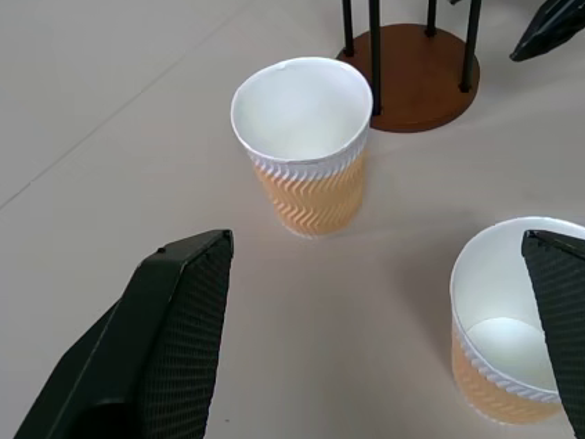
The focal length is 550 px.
point <274, 218> z-depth = 35.6 centimetres
range to point <179, 168> = 39.4 centimetres
closer one (point <580, 277>, point <573, 72>) = point <580, 277>
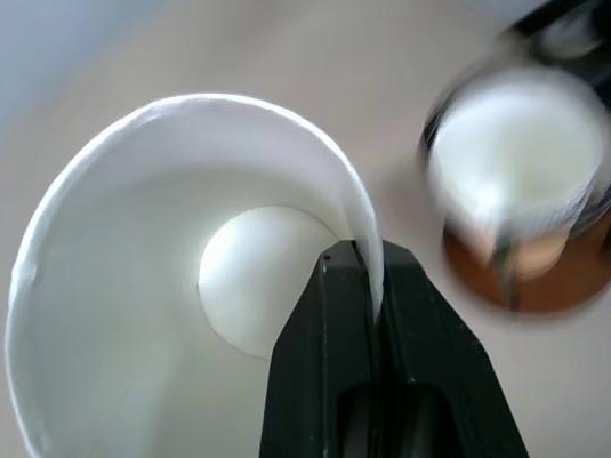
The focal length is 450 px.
point <453, 332> z-depth = 6.5 centimetres
range to point <548, 230> = 21.4 centimetres
closer one (point <603, 39>, point <326, 256>) = point <326, 256>
